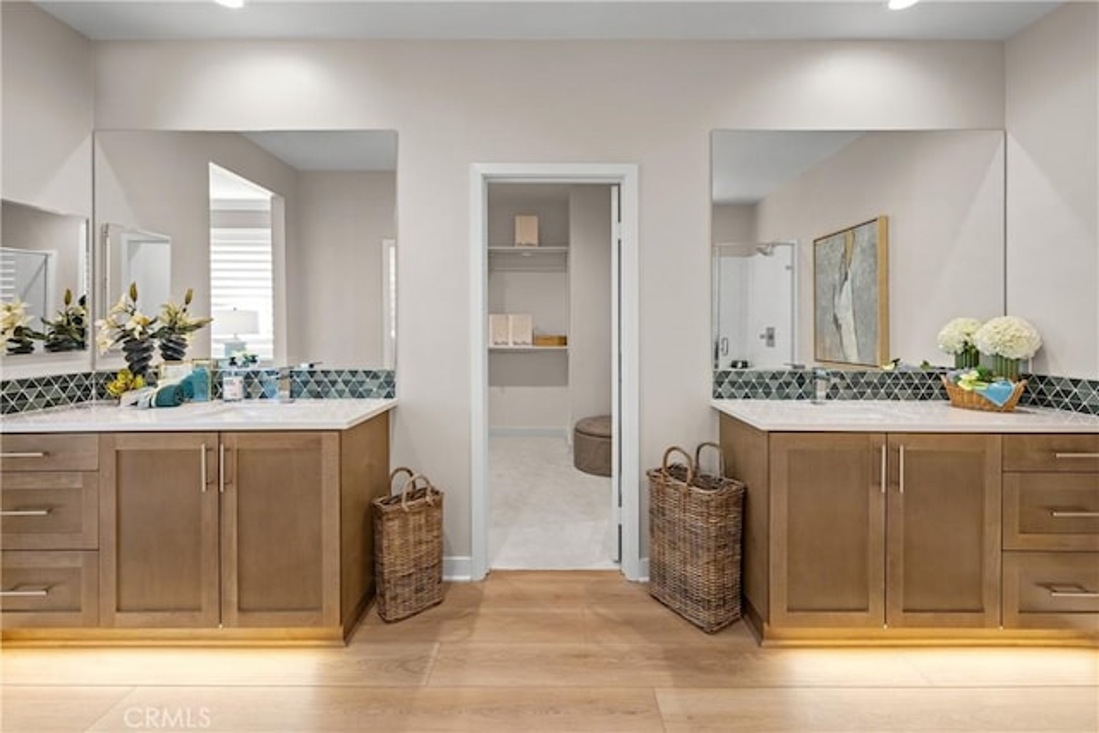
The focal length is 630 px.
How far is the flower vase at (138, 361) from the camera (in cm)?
281.6
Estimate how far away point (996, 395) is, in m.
2.555
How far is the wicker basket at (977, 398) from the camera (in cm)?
268.2
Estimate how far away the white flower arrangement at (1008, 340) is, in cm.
265.4
